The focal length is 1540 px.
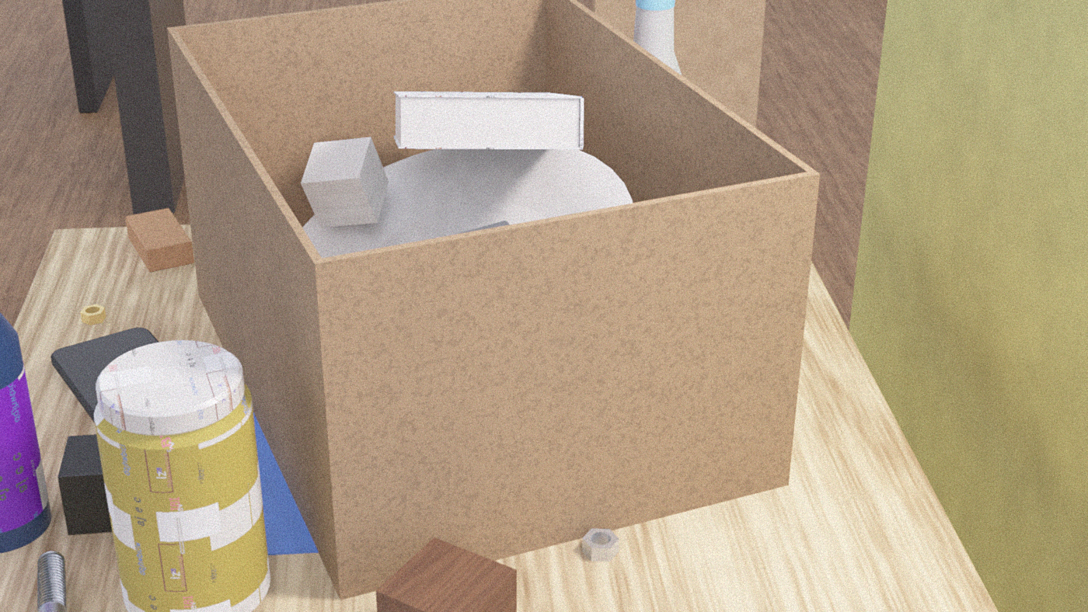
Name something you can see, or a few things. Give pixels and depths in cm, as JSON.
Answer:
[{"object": "box", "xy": [159, 240], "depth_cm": 125.2}, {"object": "nut", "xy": [600, 544], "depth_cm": 92.2}]

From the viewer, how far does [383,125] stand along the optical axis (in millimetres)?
1204

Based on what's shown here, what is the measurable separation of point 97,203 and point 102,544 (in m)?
2.383

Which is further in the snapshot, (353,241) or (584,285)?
(353,241)

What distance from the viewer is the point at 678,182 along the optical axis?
105.0 cm

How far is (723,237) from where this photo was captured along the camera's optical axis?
2.891ft

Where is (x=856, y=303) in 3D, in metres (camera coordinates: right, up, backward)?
(0.290, 0.003, -1.427)

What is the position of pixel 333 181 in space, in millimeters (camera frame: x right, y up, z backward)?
(-146, 86, -1064)

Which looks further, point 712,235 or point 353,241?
point 353,241

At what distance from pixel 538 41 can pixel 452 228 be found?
0.213m

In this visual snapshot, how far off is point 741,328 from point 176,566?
1.156 feet

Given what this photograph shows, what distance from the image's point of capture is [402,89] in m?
1.197

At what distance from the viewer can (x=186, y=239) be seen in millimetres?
1254

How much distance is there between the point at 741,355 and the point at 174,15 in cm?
257.8

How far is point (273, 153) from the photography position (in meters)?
1.179

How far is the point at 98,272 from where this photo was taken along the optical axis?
4.090 ft

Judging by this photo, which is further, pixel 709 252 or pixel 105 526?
pixel 105 526

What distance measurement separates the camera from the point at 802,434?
3.431ft
